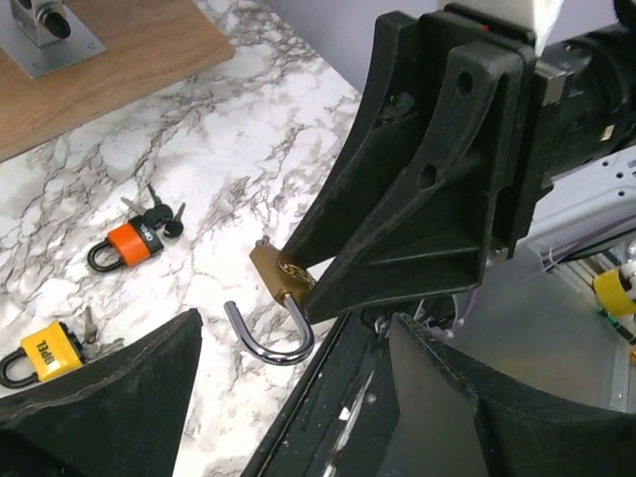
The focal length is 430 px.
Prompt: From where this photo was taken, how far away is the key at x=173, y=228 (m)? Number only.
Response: 0.491

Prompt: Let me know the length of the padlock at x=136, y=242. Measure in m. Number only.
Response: 0.072

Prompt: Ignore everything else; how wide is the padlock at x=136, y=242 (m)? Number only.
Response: 0.043

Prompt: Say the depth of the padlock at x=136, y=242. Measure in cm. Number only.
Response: 45.5

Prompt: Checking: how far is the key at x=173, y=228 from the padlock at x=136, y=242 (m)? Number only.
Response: 0.049

